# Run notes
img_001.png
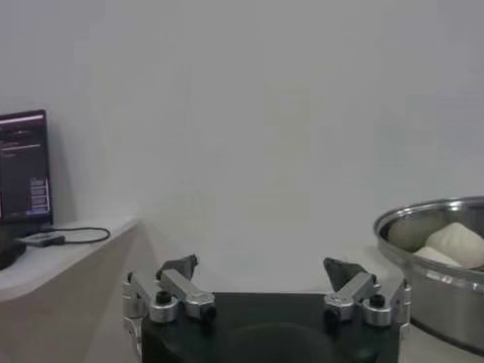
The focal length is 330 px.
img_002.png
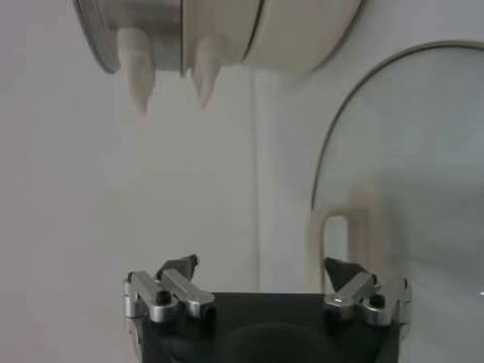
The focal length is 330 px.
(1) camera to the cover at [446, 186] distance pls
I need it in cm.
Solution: About 20.3 cm
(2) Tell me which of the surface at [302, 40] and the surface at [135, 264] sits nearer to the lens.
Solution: The surface at [302, 40]
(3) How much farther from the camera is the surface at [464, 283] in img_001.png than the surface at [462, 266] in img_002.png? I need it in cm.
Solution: 7.2 cm
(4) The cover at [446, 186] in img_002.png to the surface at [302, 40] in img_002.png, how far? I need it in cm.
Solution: About 16.1 cm
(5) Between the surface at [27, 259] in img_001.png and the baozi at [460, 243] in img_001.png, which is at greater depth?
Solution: The surface at [27, 259] in img_001.png
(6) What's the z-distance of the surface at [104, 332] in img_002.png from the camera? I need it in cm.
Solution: About 58.1 cm
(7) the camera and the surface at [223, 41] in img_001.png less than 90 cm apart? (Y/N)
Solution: Y
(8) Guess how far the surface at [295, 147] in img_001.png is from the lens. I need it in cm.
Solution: About 67.6 cm
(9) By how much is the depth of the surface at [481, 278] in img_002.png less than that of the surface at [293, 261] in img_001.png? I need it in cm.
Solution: 52.1 cm
